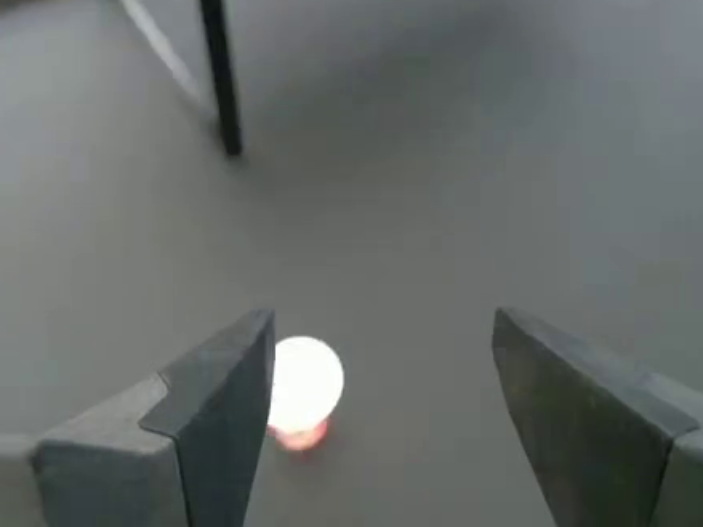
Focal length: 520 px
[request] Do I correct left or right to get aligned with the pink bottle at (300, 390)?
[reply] That's left.
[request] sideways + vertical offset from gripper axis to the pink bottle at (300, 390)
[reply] You'd move 2.0 cm to the left and 4.3 cm down.
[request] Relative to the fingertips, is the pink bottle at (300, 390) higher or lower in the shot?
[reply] In the shot, the pink bottle at (300, 390) appears lower than the fingertips.
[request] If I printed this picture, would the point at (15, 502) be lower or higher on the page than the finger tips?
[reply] In the picture, the point at (15, 502) appears lower than the finger tips.
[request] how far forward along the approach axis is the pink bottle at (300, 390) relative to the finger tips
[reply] Estimated 4.0 cm.
